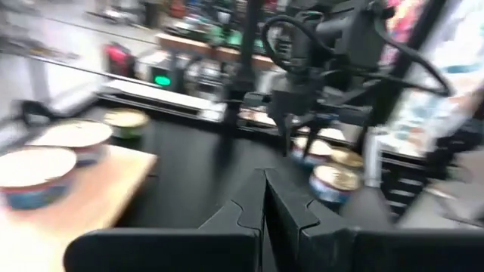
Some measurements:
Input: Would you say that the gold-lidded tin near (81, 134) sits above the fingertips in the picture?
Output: Yes.
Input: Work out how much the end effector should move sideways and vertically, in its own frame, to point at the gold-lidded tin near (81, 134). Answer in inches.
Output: Left: 10.5 inches, down: 2.8 inches.
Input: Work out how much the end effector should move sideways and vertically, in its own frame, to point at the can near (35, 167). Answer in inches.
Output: Left: 11.0 inches, down: 3.4 inches.
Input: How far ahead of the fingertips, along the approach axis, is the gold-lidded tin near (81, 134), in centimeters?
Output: About 26.5 centimeters.
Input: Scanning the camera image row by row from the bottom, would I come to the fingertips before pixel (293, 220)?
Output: No.
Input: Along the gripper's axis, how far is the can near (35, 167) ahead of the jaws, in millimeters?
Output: About 185 millimeters.
